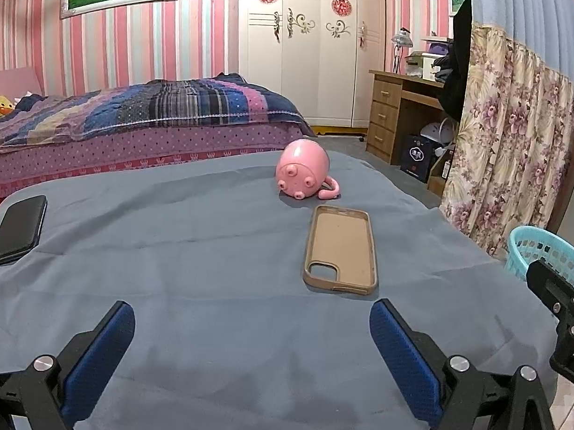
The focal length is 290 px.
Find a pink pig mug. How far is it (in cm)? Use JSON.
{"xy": [303, 162], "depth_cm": 39.9}
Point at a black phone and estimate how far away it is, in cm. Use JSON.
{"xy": [18, 234], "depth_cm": 30.4}
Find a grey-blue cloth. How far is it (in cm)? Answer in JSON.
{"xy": [251, 407], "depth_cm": 16.6}
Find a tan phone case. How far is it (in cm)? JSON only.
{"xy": [339, 239], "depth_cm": 32.9}
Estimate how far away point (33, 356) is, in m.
0.176
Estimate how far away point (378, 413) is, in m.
0.154
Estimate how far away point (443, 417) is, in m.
0.044
